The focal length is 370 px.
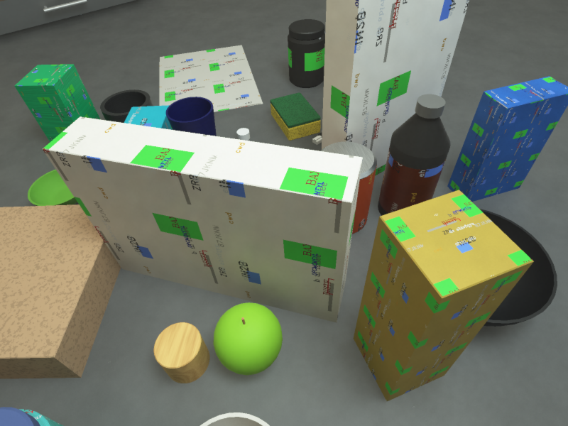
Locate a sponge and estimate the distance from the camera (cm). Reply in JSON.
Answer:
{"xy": [295, 116], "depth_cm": 65.5}

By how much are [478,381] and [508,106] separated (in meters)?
0.303

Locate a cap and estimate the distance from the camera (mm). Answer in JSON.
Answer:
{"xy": [243, 134], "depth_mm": 657}

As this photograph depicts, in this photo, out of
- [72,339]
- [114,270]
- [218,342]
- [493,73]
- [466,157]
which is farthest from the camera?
[493,73]

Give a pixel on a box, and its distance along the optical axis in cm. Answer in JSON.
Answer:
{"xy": [432, 289], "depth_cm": 22.0}

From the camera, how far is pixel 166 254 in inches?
16.56

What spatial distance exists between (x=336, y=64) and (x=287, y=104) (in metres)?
0.255

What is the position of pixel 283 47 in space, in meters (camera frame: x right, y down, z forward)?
(-0.001, -0.420, 0.927)

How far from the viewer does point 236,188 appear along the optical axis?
11.86 inches

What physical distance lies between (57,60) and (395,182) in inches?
36.75

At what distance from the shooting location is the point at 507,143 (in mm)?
465

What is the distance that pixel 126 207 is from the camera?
1.222 ft

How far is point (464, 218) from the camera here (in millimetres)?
252

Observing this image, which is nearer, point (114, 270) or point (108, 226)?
point (108, 226)

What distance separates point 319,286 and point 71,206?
35.2cm

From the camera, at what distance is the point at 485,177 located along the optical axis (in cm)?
50.4

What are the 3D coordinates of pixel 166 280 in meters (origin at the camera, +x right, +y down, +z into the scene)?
(-0.151, 0.086, 0.471)

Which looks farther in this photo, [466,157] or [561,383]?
[466,157]

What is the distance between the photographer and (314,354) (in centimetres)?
39.8

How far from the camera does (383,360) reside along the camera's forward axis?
0.338 meters
